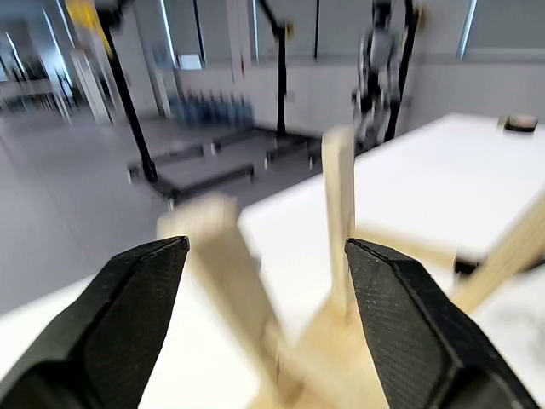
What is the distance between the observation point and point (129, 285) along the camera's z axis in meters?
0.063

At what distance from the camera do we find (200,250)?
4.40 inches

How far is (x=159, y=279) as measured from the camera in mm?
79

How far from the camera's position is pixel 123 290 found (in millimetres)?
61

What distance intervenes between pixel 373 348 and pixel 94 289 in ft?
0.252

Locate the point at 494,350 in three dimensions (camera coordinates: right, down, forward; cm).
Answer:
(4.5, 2.6, 5.2)

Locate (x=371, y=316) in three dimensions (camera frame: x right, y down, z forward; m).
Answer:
(0.030, 0.029, 0.079)

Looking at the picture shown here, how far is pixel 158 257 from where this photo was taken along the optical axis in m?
0.079

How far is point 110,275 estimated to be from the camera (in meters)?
0.065

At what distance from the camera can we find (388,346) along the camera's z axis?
69 mm

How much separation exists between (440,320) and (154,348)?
0.245 ft

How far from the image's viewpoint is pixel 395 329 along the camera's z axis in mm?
66

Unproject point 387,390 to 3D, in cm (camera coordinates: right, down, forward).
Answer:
(3.1, 4.5, 6.9)

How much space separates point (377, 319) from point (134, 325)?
0.216 ft

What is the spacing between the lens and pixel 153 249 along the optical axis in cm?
8.1

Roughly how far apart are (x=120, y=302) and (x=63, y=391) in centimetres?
1.8
